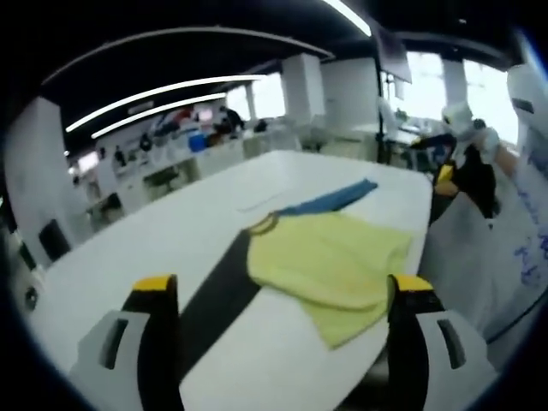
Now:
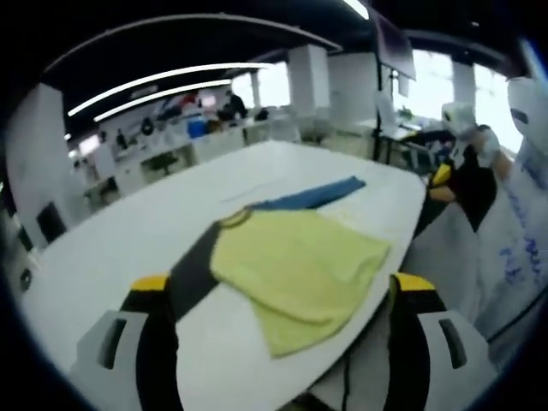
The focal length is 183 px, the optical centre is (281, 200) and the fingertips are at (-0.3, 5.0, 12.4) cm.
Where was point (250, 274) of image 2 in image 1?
[290, 275]
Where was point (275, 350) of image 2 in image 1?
[331, 341]
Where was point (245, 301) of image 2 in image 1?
[292, 301]
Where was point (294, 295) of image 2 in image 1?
[338, 288]
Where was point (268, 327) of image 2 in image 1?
[319, 321]
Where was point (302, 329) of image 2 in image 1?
[352, 317]
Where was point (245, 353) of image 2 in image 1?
[302, 349]
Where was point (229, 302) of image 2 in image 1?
[276, 304]
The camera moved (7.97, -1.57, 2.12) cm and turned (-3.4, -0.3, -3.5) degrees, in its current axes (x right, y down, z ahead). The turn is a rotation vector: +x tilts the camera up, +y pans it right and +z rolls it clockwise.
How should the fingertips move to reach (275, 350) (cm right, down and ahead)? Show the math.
Match in image 1: (331, 341)
Lens distortion: too large to triangulate
Depth ≈ 21.8 cm
Right of the camera ≈ -0.9 cm
Down from the camera ≈ 23.9 cm
Offset = (right, down, depth) - fingertips = (-0.9, 23.9, 21.8) - (-0.3, 5.0, 12.4) = (-0.6, 18.9, 9.4) cm
Between the fingers? no
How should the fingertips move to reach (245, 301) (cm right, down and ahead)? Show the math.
Match in image 1: (292, 301)
Lens distortion: too large to triangulate
Depth ≈ 30.4 cm
Right of the camera ≈ -6.8 cm
Down from the camera ≈ 19.3 cm
Offset = (right, down, depth) - fingertips = (-6.8, 19.3, 30.4) - (-0.3, 5.0, 12.4) = (-6.5, 14.3, 18.0) cm
Between the fingers? no
